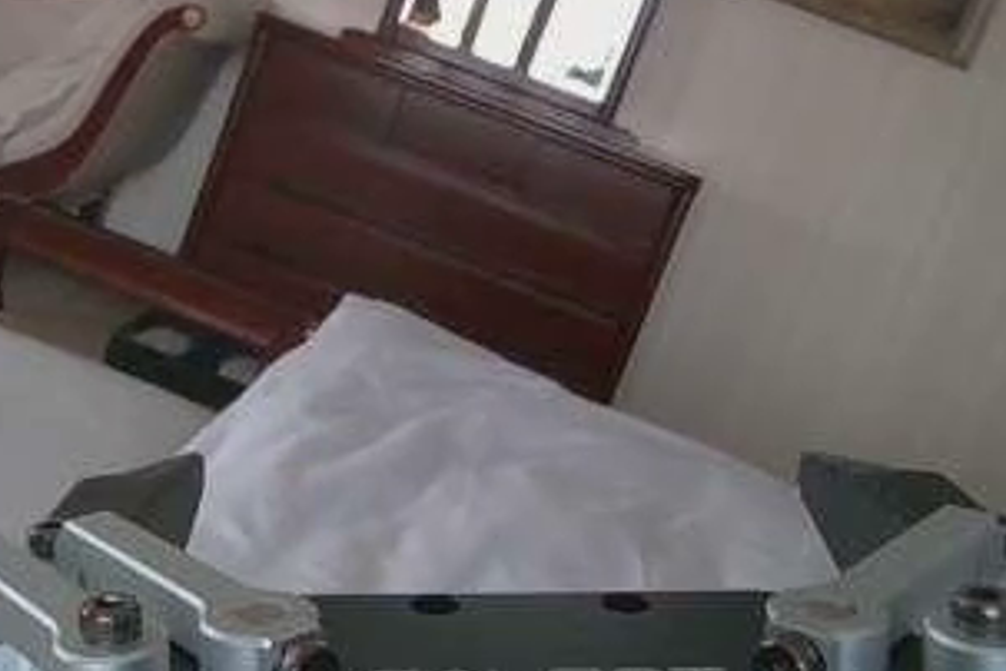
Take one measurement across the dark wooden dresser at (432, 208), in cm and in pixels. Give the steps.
Real span ≈ 112.7 cm
Edges: (226, 131), (652, 291)
Span in pixels = √((652 - 226)² + (291 - 131)²) = 455 px
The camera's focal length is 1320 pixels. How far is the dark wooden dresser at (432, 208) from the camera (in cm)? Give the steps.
Depth = focal length × real span / span in pixels = 1320 × 112.7 / 455 = 327.0 cm
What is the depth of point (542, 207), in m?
3.232
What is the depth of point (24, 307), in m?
3.214
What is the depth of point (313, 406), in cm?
134.0
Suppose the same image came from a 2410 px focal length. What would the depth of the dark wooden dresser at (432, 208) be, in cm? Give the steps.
Depth = focal length × real span / span in pixels = 2410 × 112.7 / 455 = 596.9 cm
